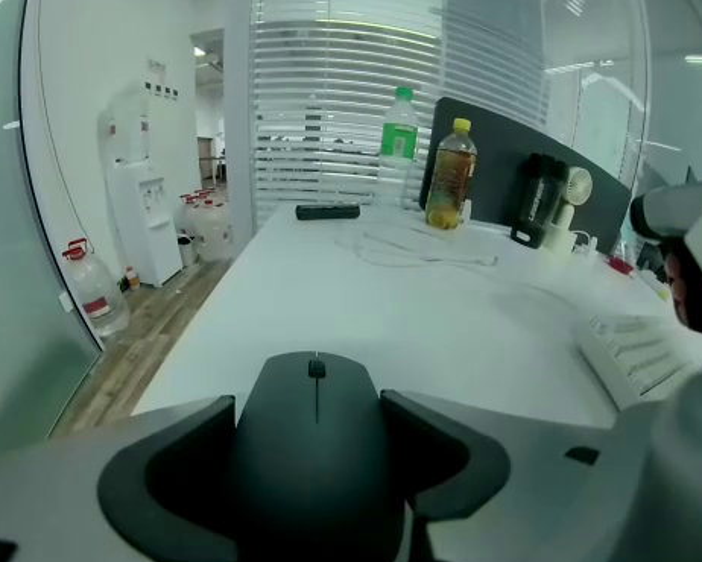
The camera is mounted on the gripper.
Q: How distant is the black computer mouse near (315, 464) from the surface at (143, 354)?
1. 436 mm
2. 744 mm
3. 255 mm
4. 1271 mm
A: 4.
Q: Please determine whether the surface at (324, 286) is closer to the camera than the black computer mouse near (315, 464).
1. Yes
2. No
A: 2.
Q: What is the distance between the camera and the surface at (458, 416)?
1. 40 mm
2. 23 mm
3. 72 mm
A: 3.
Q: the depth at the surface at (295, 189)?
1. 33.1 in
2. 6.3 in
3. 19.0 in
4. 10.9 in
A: 3.
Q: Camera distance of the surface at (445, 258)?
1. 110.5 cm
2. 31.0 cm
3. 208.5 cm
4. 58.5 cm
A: 2.
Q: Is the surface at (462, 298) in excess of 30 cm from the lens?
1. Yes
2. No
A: 2.
